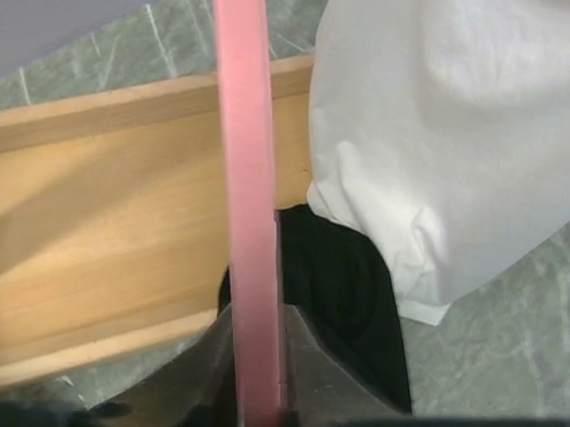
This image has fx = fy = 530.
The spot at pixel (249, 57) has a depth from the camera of 3 inches.
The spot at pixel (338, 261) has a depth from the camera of 17 inches.
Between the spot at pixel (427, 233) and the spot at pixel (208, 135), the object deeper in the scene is the spot at pixel (208, 135).
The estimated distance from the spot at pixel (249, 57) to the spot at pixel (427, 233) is 16 inches.
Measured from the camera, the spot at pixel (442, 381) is 20 inches away.
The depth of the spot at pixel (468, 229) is 16 inches.
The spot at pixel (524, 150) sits 13 inches from the camera.
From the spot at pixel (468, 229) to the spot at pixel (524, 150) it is 4 inches.
